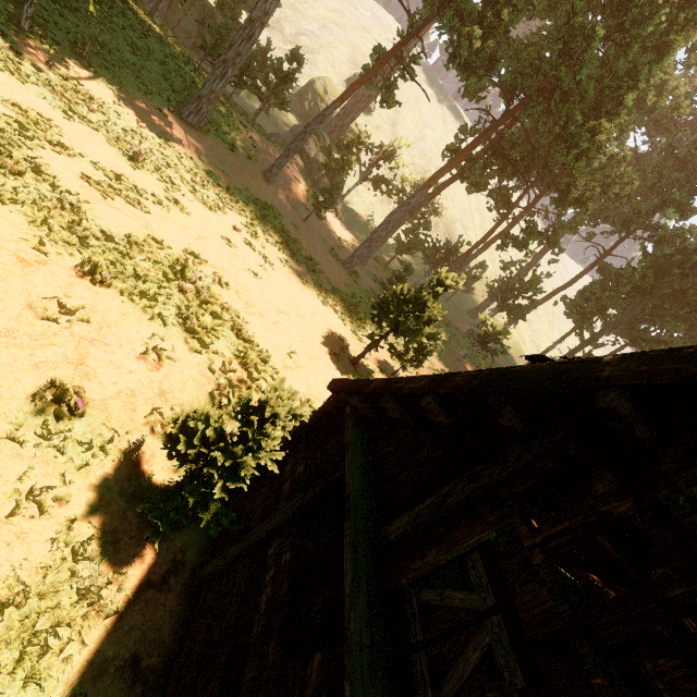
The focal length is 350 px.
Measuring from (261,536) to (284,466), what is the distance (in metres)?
1.41

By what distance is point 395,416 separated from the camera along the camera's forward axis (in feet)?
16.8

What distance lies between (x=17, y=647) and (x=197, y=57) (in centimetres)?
3894

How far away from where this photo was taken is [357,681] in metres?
2.73

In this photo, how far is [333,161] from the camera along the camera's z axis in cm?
2908

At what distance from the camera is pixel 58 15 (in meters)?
14.6

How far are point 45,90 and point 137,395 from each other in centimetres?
1271

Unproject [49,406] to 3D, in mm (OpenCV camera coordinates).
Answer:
(-4684, 913, 5461)

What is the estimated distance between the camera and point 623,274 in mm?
34531

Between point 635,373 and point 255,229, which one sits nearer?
point 635,373

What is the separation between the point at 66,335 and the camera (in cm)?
615

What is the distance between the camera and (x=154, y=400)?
271 inches

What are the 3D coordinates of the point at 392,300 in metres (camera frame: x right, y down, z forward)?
(1.91, -2.10, 15.09)

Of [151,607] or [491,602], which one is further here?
[151,607]

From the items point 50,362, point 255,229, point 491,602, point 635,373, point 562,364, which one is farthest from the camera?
point 255,229

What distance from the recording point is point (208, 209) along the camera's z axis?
15094 millimetres

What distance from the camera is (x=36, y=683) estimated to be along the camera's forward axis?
13.0 ft

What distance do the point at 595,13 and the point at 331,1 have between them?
6310 cm

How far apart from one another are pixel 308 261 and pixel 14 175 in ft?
49.3

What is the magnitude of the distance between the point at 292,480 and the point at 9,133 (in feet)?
35.4

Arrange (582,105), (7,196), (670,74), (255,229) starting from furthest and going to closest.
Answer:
(670,74)
(582,105)
(255,229)
(7,196)

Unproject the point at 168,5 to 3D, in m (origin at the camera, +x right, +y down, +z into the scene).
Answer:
(-14.89, -28.29, 28.78)

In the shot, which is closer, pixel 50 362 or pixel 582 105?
pixel 50 362
